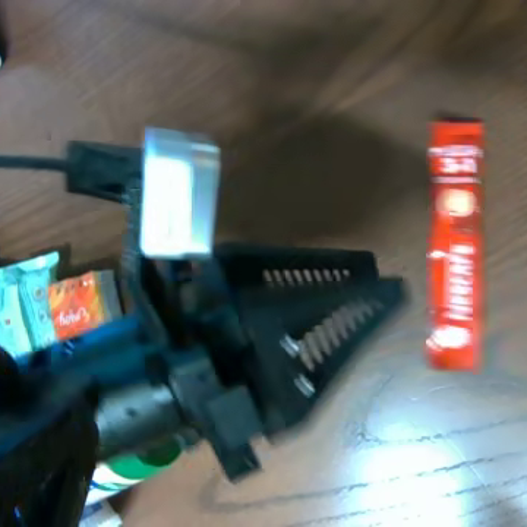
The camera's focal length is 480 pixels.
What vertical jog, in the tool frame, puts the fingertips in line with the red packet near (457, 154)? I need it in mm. 6 millimetres up
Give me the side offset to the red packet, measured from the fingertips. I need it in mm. 82 millimetres right
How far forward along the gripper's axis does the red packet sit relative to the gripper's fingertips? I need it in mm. 238 millimetres
